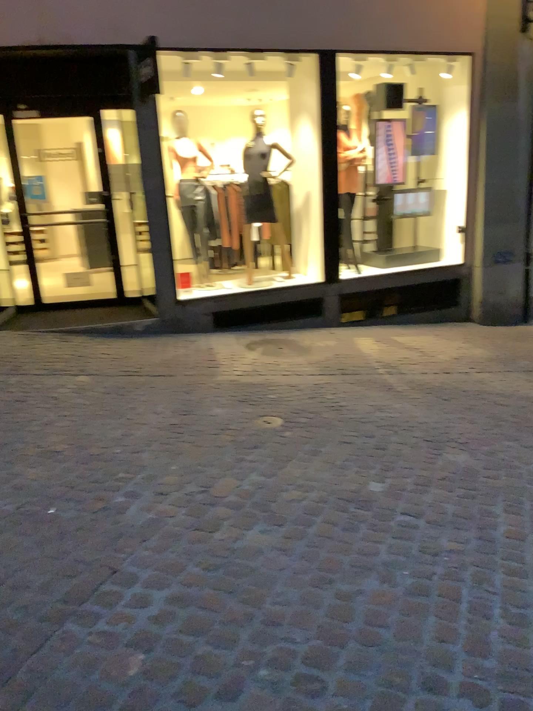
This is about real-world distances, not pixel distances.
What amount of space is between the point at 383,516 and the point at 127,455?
1.38 m

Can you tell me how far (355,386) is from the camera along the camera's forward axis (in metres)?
4.64

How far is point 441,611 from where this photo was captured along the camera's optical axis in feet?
6.35

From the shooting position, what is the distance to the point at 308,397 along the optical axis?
14.1ft

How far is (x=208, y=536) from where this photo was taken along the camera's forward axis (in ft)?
7.74

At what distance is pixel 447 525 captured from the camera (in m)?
2.48

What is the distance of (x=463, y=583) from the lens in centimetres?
208

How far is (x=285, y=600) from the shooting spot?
6.47 ft

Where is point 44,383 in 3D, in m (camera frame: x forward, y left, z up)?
(4.43, 1.67, -0.27)

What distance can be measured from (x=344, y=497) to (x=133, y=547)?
99cm

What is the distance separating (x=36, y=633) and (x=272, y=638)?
729 millimetres

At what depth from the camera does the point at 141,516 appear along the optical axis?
98.2 inches

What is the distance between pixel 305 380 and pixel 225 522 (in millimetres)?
2367

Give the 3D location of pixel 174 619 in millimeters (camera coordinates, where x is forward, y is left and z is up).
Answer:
(1871, 288, -864)

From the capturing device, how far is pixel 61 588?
6.63ft

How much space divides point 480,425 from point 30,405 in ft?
9.68

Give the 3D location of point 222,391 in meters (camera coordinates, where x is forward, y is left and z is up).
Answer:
(4.37, 0.32, -0.33)

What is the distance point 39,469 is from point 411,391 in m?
2.78
